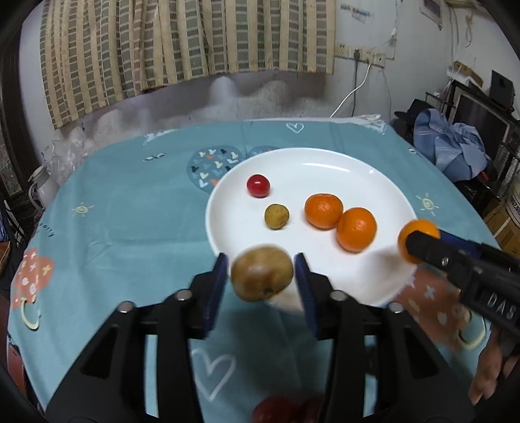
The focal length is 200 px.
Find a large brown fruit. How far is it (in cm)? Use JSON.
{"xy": [261, 277], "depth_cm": 9.8}
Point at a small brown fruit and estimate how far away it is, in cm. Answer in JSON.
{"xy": [276, 216], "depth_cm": 21.7}
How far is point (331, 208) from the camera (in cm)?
20.4
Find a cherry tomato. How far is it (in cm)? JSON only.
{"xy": [258, 186], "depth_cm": 25.4}
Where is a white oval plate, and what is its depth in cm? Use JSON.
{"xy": [325, 162], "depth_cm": 29.9}
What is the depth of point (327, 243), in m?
0.212
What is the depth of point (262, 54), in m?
0.665
